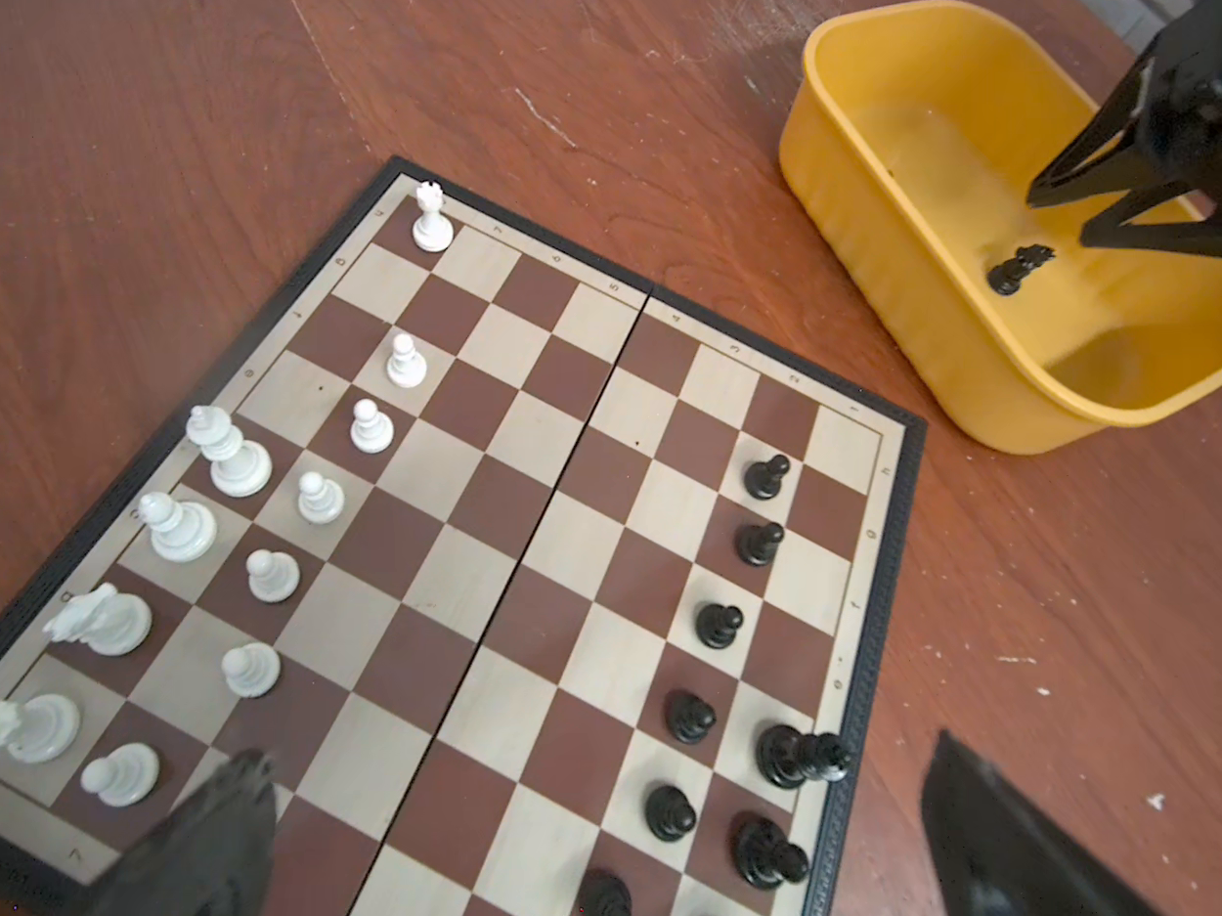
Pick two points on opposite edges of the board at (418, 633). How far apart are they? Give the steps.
Physical size ≈ 29.2 cm
Edges: (115, 483), (841, 843)
Size in pixels = √((841 - 115)² + (843 - 483)²) = 810 px
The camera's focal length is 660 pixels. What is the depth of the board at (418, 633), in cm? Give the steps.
Distance = focal length × physical size / size in pixels = 660 × 29.2 / 810 = 23.8 cm
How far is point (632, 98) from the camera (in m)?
0.41
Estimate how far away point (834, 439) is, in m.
0.31
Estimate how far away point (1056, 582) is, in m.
0.31
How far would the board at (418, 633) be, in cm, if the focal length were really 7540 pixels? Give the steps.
Distance = focal length × physical size / size in pixels = 7540 × 29.2 / 810 = 271.8 cm
